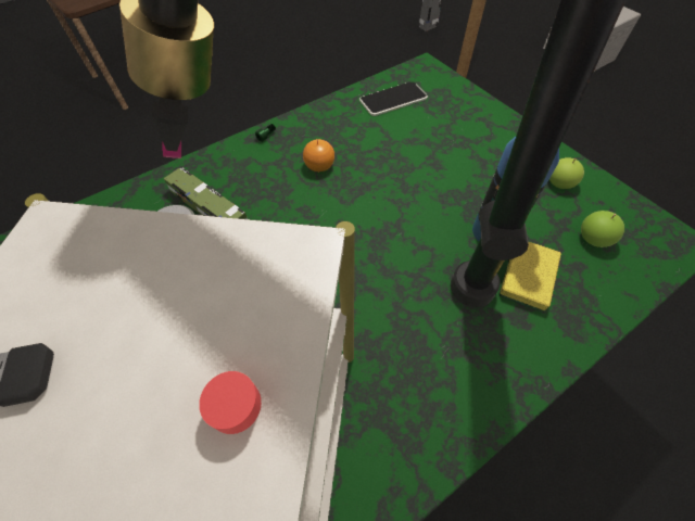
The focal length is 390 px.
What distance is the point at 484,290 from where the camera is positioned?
0.615m

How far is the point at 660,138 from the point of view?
5.943 ft

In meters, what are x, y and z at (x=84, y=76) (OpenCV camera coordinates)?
(-1.448, -1.012, 2.142)

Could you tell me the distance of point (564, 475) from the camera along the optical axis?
1069 millimetres

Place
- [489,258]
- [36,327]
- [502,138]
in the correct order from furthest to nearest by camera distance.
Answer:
[502,138] → [489,258] → [36,327]

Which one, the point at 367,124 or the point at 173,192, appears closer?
the point at 173,192

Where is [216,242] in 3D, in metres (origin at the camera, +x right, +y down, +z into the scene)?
(-0.108, -0.015, 0.321)

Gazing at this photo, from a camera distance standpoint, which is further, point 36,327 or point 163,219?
point 163,219

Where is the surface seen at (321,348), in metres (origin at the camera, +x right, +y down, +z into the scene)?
(-0.018, 0.061, 0.270)

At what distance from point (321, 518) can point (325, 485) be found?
3.5cm

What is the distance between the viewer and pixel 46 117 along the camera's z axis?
1949 millimetres

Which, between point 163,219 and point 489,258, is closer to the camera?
point 163,219

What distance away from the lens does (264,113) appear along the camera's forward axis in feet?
6.389

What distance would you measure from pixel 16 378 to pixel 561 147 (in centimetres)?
95.6

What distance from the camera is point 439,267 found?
2.233 ft

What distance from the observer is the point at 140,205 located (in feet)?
2.516

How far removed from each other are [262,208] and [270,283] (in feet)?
1.596

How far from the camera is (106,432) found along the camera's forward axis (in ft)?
0.795

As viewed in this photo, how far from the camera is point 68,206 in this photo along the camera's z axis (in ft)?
1.130

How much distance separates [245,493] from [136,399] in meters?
0.094

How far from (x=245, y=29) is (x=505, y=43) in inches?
61.32

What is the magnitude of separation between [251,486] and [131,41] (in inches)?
14.17

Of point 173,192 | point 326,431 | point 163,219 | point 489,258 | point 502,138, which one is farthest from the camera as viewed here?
point 502,138
